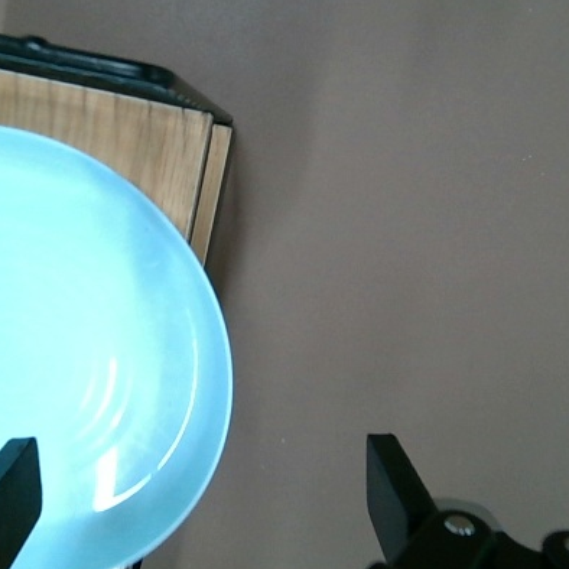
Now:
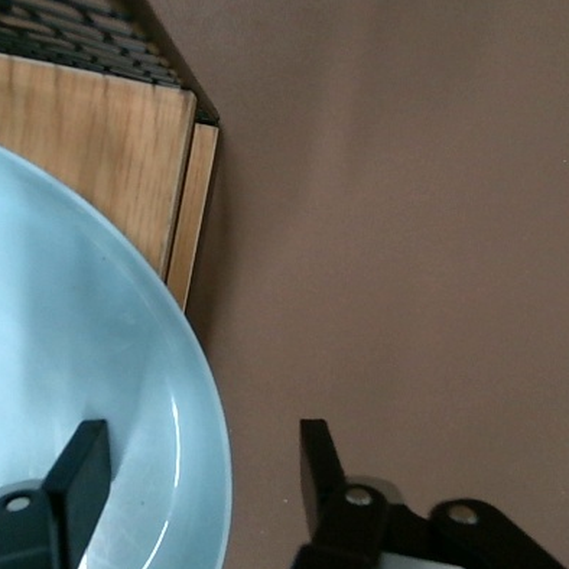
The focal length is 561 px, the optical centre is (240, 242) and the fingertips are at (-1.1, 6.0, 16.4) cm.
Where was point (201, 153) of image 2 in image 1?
[217, 149]
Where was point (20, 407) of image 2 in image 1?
[86, 334]
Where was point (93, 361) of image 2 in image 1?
[138, 301]
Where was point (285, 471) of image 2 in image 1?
[285, 417]
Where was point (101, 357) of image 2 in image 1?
[144, 298]
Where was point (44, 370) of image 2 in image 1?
[105, 308]
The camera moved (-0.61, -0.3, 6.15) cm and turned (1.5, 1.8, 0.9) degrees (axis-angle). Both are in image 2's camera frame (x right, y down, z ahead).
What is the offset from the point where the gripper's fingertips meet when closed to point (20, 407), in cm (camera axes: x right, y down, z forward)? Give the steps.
In image 1: (86, 334)
Lens distortion: small
With the camera's turn undone = (86, 334) rotated by (-1.5, -1.8, -0.9) degrees = (68, 353)
Shift in y = 353 − 407 = -54 px
Pixels from centre = 353 − 242 = 111 px
Depth = (focal length × move down − pixels from centre × move ahead) ÷ shift = (561 × (-0.3) − 111 × 6.15) ÷ (-54) = (-168.3 − 682.65) ÷ (-54) = -850.95 ÷ (-54) = 15.8 cm
Right of the camera = (x − centre x) × depth ÷ focal length = (20 − 240) × 15.8 ÷ 561 = -6.2 cm
Down from the camera = (y − centre y) × depth ÷ focal length = (407 − 242) × 15.8 ÷ 561 = 4.6 cm
Offset = (right, down, depth) − fingertips = (-6.2, 4.6, 15.8) − (-1.1, 6.0, 16.4) = (-5.1, -1.4, -0.6) cm
Between the fingers? no
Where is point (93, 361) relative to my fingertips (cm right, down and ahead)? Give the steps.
In image 1: (138, 301)
Lens distortion: small
With the camera's turn undone = (138, 301) rotated by (-1.5, -1.8, -0.9) degrees = (120, 318)
Shift in y = 318 − 361 = -43 px
Pixels from centre = 318 − 242 = 76 px
Depth = (focal length × move down − pixels from centre × move ahead) ÷ shift = (561 × (-0.3) − 76 × 6.15) ÷ (-43) = (-168.3 − 467.4) ÷ (-43) = -635.7 ÷ (-43) = 14.8 cm
Right of the camera = (x − centre x) × depth ÷ focal length = (93 − 240) × 14.8 ÷ 561 = -3.9 cm
Down from the camera = (y − centre y) × depth ÷ focal length = (361 − 242) × 14.8 ÷ 561 = 3.1 cm
Offset = (right, down, depth) − fingertips = (-3.9, 3.1, 14.8) − (-1.1, 6.0, 16.4) = (-2.8, -2.9, -1.6) cm
Between the fingers? no
